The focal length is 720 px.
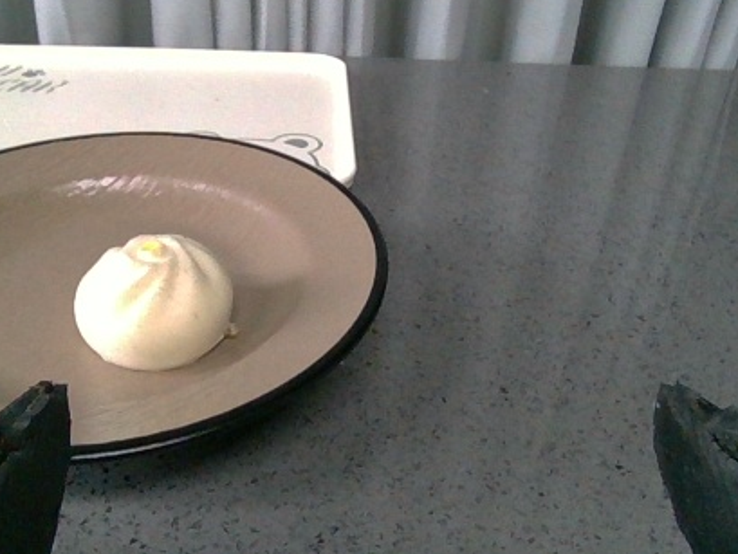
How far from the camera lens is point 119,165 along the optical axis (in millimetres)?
353

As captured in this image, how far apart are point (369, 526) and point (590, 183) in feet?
1.030

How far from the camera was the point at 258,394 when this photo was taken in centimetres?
21.4

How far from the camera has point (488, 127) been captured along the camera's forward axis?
1.808 feet

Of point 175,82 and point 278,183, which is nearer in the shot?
point 278,183

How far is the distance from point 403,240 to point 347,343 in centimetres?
16.8

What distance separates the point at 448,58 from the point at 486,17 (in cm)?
5.7

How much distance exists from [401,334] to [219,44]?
0.460 metres

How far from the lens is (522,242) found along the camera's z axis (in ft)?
1.326

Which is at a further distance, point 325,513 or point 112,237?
point 112,237

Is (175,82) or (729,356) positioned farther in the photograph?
(175,82)

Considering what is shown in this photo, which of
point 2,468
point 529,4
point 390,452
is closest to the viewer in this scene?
point 2,468

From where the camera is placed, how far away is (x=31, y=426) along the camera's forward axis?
0.084 m

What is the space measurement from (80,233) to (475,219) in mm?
219

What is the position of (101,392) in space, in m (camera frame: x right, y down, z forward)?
(-0.095, 0.041, 0.250)

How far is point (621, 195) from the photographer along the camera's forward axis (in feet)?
1.525

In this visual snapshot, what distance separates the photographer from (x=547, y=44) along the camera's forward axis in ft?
2.308

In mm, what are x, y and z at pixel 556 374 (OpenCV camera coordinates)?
(77, 40, 310)

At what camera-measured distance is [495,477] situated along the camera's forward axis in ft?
0.852

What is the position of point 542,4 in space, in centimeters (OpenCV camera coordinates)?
(16.2, -25.7, 68.5)

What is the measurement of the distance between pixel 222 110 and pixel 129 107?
7.4 centimetres

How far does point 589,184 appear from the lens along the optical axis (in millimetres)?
475

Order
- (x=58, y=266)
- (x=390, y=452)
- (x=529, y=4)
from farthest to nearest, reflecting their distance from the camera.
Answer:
(x=529, y=4), (x=58, y=266), (x=390, y=452)
